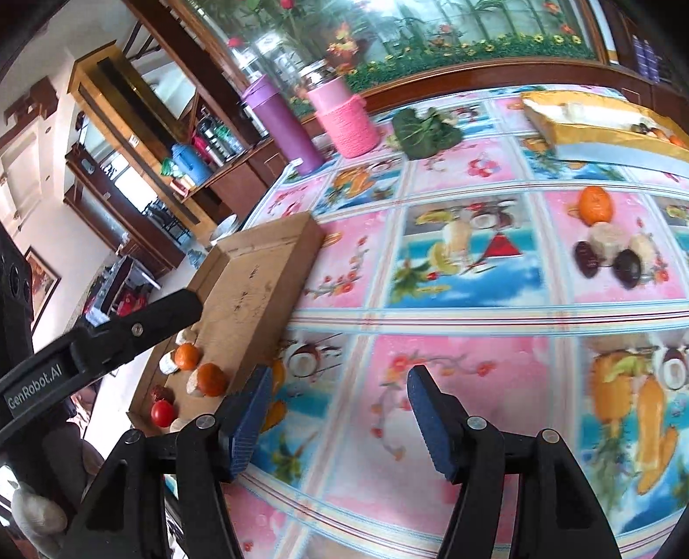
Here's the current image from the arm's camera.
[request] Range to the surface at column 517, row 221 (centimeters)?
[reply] Somewhere near 19.6 centimeters.
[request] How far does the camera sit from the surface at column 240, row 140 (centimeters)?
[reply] It's roughly 141.7 centimeters from the lens.
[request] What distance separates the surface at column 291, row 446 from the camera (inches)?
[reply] 6.5 inches, roughly.
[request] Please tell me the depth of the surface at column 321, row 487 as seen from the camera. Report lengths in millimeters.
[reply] Roughly 134 millimeters.
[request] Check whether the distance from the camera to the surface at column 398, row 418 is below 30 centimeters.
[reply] yes
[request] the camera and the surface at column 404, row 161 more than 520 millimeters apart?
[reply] no
